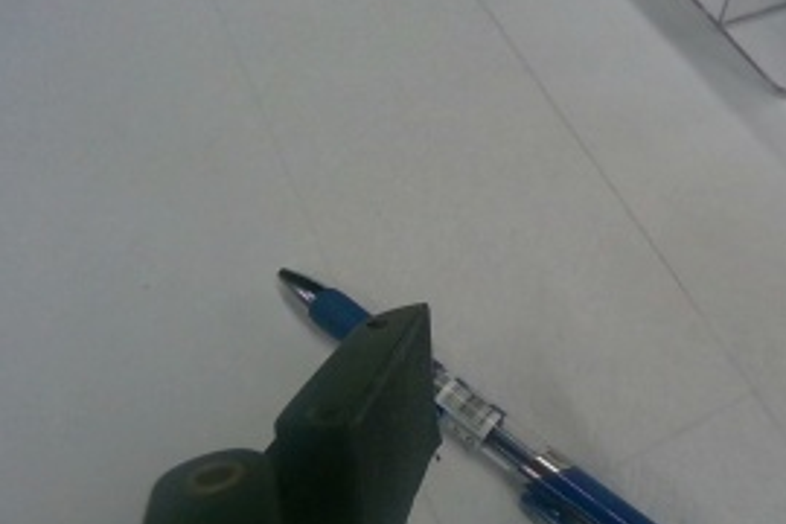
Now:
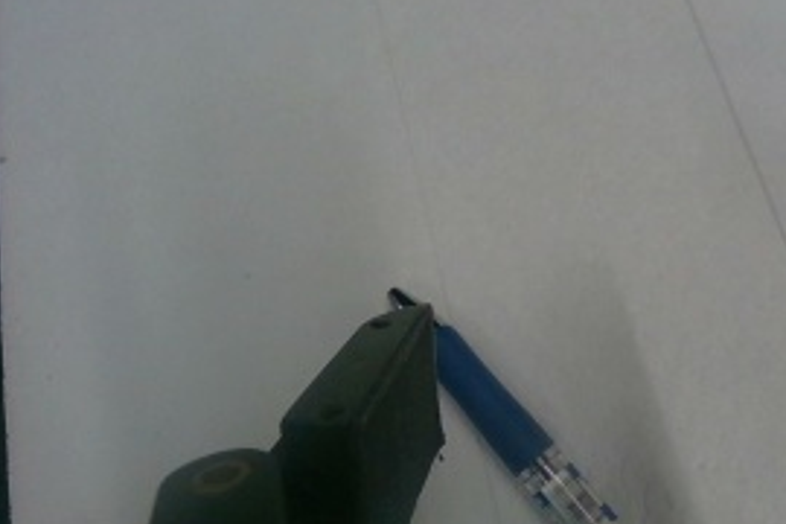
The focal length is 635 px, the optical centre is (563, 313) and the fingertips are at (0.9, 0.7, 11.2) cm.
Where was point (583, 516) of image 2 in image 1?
[474, 413]
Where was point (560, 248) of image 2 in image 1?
[427, 223]
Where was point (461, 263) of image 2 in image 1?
[342, 244]
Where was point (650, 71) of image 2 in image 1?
[481, 86]
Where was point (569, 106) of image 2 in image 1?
[418, 119]
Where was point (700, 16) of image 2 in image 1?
[514, 42]
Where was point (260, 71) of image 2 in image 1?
[137, 122]
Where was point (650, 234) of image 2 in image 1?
[502, 201]
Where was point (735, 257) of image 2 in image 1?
[575, 208]
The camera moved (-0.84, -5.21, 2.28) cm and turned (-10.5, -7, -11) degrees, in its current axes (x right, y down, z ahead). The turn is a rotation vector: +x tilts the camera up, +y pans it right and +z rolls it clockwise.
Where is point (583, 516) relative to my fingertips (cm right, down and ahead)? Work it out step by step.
Match in image 1: (474, 413)
Lens distortion: small
Without the rotation = (474, 413) rotated by (10.5, 7, 11) degrees = (546, 285)
Shift in y = 285 - 516 = -231 px
Pixels from centre = 285 - 313 = -28 px
Depth = (focal length * move down - pixels from centre * move ahead) / shift = (635 * (-5.21) - (-28) * 2.28) / (-231) = (-3308.35 - (-63.84)) / (-231) = -3244.51 / (-231) = 14.0 cm
Right of the camera = (x - centre x) * depth / focal length = (583 - 563) * 14.0 / 635 = 0.4 cm
Down from the camera = (y - centre y) * depth / focal length = (516 - 313) * 14.0 / 635 = 4.5 cm
Offset = (right, down, depth) - fingertips = (0.4, 4.5, 14.0) - (0.9, 0.7, 11.2) = (-0.5, 3.8, 2.8) cm
Would the fingertips close on that exact spot? no
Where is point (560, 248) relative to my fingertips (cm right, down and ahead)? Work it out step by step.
Match in image 1: (427, 223)
Lens distortion: small
Without the rotation = (427, 223) rotated by (10.5, 7, 11) degrees = (533, 85)
Shift in y = 85 - 248 = -163 px
Pixels from centre = 85 - 313 = -228 px
Depth = (focal length * move down - pixels from centre * move ahead) / shift = (635 * (-5.21) - (-228) * 2.28) / (-163) = (-3308.35 - (-519.84)) / (-163) = -2788.51 / (-163) = 17.1 cm
Right of the camera = (x - centre x) * depth / focal length = (560 - 563) * 17.1 / 635 = -0.1 cm
Down from the camera = (y - centre y) * depth / focal length = (248 - 313) * 17.1 / 635 = -1.8 cm
Offset = (right, down, depth) - fingertips = (-0.1, -1.8, 17.1) - (0.9, 0.7, 11.2) = (-1.0, -2.5, 5.9) cm
Would the fingertips close on that exact spot? no
